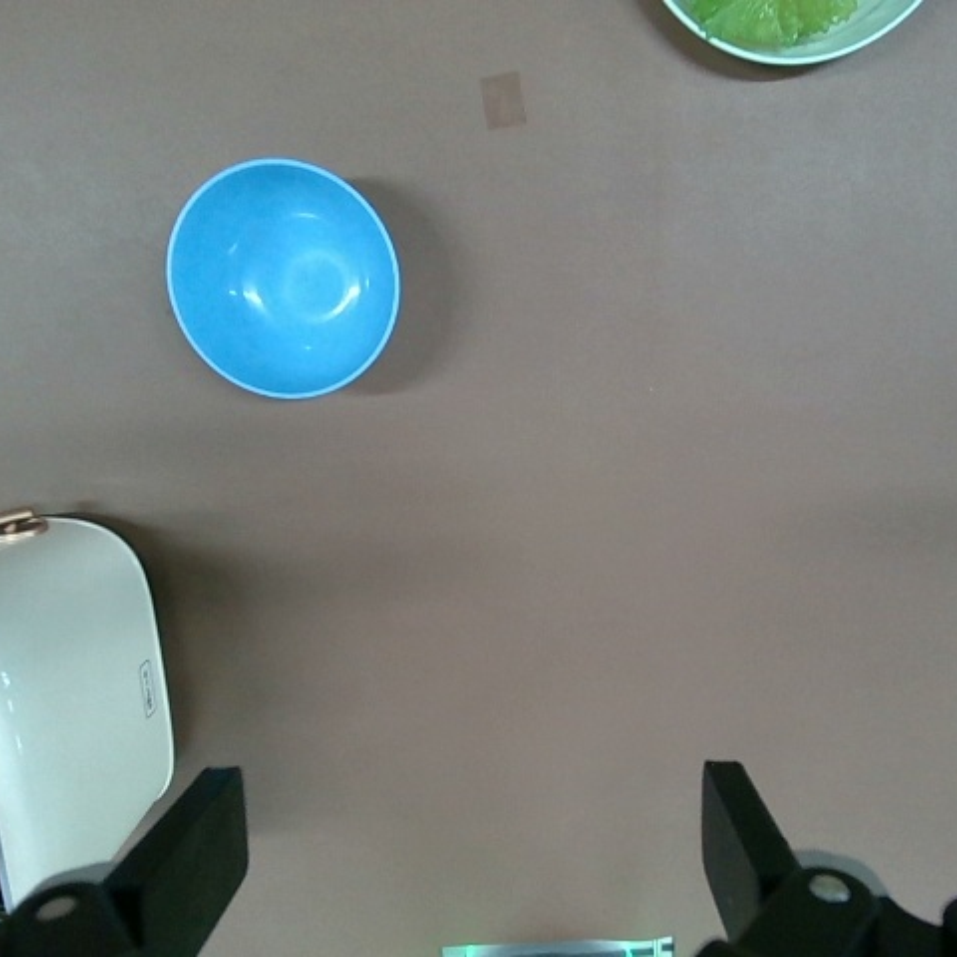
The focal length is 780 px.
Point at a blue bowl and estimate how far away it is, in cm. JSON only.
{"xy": [284, 274], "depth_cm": 49.4}
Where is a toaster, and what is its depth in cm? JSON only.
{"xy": [26, 708], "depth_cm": 41.6}
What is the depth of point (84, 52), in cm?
46.3
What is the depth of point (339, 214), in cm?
47.1
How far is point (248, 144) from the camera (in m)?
0.48
